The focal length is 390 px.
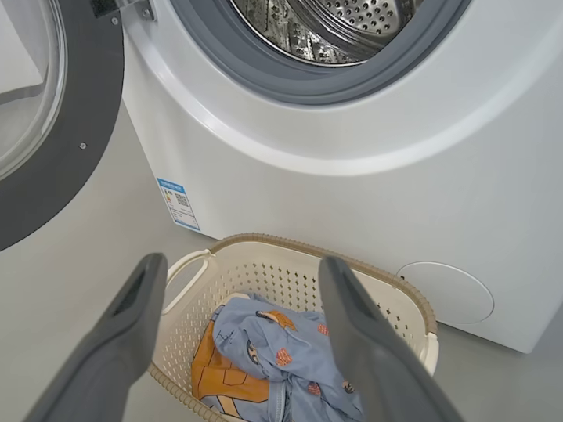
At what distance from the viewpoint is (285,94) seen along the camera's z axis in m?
0.423

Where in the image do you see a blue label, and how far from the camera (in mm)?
(177, 203), 665 mm

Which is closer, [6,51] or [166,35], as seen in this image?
[6,51]

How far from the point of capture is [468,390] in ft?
1.517

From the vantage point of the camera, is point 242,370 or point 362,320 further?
point 242,370

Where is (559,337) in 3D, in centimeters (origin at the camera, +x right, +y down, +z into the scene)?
(32.9, 15.1, 50.1)

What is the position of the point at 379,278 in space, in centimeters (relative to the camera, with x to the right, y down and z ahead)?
(10.5, 7.4, 44.1)

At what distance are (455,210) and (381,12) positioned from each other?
0.389 m

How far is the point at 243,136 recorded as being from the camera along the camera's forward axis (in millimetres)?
491

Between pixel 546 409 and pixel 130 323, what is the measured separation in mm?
517

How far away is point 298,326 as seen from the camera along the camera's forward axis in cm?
44.2

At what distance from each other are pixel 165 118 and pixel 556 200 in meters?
0.443

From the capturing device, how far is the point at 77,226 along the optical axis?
0.763 metres

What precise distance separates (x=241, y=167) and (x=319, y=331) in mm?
225

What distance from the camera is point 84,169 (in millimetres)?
458

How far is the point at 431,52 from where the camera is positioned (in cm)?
33.0

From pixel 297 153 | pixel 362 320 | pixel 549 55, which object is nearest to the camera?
pixel 362 320

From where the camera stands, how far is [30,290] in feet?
2.118

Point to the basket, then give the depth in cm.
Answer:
(271, 246), 49.7 cm
